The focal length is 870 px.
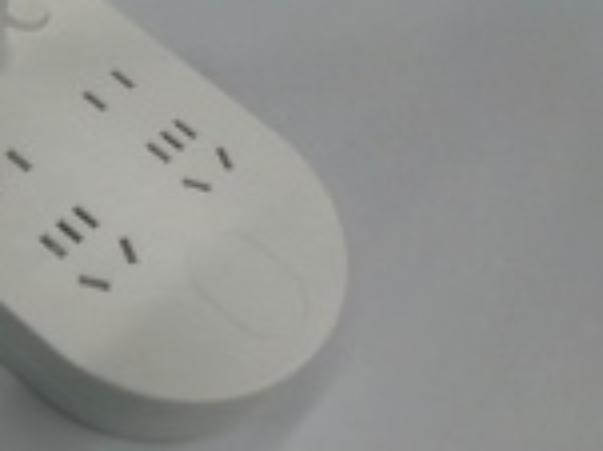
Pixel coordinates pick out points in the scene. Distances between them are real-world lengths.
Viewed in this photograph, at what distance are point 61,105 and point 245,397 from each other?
0.095 m

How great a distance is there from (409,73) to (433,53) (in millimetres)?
18

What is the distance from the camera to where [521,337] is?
29.7 centimetres

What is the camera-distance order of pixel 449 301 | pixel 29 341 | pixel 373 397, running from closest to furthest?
pixel 29 341, pixel 373 397, pixel 449 301

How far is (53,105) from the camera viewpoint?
9.23 inches

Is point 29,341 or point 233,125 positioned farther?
point 233,125

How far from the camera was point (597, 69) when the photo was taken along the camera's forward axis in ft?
1.271

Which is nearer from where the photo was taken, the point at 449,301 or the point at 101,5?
the point at 101,5

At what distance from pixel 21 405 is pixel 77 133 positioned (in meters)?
0.075

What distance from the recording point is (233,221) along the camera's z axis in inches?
9.35

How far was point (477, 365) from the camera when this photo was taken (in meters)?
0.284

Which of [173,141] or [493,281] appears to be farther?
[493,281]

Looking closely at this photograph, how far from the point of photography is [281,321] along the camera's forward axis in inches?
8.96

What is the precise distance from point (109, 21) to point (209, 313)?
0.099m

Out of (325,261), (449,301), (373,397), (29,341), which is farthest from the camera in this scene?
(449,301)

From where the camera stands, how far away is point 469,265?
0.305 metres

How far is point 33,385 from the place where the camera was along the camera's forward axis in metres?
0.220

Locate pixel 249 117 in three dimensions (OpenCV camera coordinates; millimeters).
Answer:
(-16, -32, 259)

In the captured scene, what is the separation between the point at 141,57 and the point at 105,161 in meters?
0.041

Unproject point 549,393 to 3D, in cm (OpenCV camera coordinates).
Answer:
(7.7, 5.3, 28.9)

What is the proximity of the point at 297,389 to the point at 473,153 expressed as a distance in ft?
0.412

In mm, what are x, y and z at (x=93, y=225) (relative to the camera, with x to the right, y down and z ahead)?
(-54, 0, 220)

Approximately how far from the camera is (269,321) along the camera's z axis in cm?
22.6
